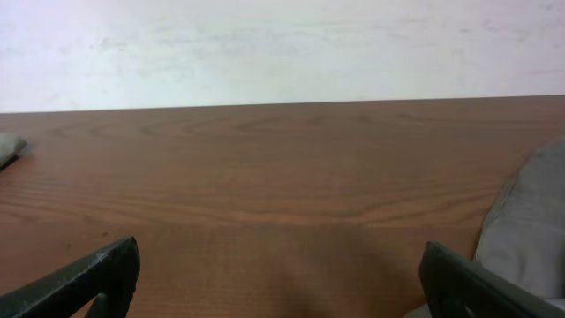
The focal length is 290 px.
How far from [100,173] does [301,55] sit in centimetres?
40.8

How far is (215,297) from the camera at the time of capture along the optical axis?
0.260 meters

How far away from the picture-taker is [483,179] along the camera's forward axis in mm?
369

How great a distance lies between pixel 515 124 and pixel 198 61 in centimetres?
58.9

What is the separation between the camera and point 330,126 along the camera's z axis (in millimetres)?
517

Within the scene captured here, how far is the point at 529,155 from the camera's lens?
0.406m

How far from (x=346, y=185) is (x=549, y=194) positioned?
8.60 inches

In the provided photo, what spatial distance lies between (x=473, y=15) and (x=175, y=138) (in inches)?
22.78

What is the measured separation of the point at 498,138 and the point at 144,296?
0.531 metres

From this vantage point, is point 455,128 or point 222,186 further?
point 455,128

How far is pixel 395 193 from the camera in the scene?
0.358 metres

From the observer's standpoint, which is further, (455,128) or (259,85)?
(259,85)

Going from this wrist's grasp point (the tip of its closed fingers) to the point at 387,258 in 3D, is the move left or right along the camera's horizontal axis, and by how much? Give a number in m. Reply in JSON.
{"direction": "right", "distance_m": 0.107}

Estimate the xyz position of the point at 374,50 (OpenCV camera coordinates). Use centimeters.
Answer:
(18.1, -20.4, 54.4)

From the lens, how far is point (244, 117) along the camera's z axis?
57.3 centimetres

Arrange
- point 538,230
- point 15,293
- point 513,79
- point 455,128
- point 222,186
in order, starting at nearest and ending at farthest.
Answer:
1. point 15,293
2. point 538,230
3. point 222,186
4. point 455,128
5. point 513,79

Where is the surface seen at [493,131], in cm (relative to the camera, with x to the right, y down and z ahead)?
(35.3, -4.4, 46.8)

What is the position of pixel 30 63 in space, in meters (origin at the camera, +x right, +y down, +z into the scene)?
(-0.537, -0.204, 0.611)

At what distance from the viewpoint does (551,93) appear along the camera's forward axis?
563 millimetres

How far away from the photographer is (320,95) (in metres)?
0.596

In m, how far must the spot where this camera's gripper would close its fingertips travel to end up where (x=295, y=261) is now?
0.204

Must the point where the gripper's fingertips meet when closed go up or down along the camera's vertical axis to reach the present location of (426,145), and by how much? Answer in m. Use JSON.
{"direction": "up", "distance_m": 0.054}

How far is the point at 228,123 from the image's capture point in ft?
1.822

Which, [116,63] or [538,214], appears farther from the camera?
[116,63]

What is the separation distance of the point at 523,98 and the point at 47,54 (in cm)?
97.8

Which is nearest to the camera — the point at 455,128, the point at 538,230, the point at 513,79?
the point at 538,230

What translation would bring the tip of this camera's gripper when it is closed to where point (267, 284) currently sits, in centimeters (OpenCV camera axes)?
(-1.2, 8.4, 17.2)
